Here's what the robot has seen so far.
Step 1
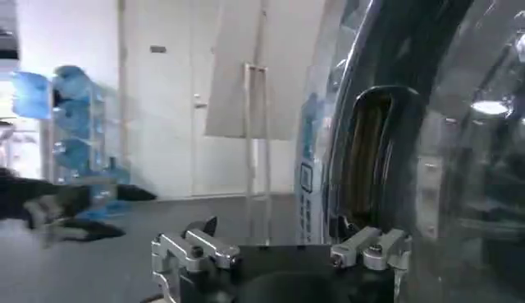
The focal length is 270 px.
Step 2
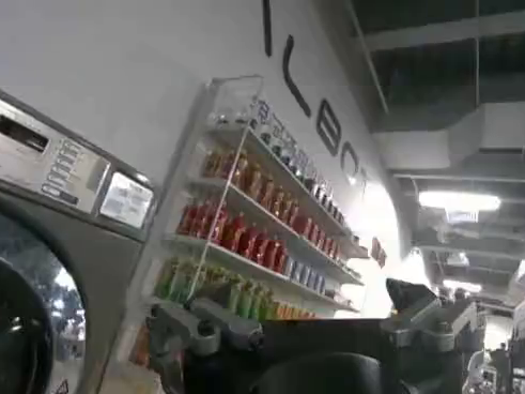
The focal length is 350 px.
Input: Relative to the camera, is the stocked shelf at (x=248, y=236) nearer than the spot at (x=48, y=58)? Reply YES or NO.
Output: NO
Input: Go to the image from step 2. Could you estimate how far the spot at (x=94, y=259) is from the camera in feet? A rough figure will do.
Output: ~2ft
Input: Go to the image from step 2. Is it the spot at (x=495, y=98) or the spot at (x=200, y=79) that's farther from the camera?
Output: the spot at (x=495, y=98)
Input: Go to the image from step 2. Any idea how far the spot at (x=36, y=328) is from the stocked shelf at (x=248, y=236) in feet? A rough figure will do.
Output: ~4ft
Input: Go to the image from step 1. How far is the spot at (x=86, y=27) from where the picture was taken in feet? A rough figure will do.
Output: ~7ft
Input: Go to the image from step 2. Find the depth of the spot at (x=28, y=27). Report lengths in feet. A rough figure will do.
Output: ~4ft
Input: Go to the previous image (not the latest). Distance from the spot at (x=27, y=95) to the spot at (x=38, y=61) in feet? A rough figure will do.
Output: ~1ft
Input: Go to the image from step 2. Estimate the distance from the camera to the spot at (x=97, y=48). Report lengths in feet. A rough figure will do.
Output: ~5ft
